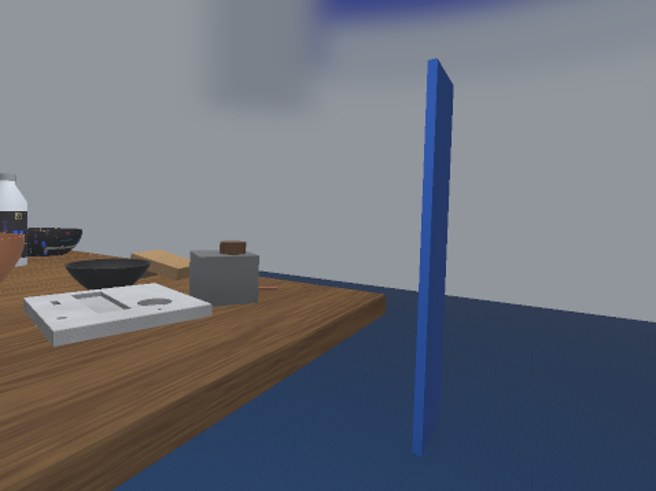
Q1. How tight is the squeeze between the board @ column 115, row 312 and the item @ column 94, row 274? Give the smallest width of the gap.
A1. 16 mm

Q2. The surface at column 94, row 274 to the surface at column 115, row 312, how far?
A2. 143 mm

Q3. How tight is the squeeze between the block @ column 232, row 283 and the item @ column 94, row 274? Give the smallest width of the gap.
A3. 68 mm

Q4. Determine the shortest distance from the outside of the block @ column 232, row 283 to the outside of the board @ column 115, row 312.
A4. 6 mm

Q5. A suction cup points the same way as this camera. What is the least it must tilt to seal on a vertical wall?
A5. 5 degrees

